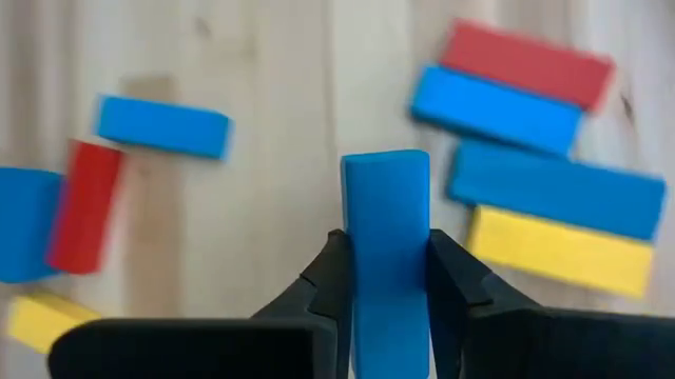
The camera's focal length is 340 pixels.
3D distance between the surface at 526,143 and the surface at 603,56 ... 0.063 meters
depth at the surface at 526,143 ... 0.159 meters
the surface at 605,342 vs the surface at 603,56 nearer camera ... The surface at 605,342
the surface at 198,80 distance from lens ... 0.203 meters
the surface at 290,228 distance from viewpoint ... 0.190 meters
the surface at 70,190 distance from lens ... 0.195 meters
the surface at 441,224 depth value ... 0.177 meters
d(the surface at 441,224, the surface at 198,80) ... 0.162 meters
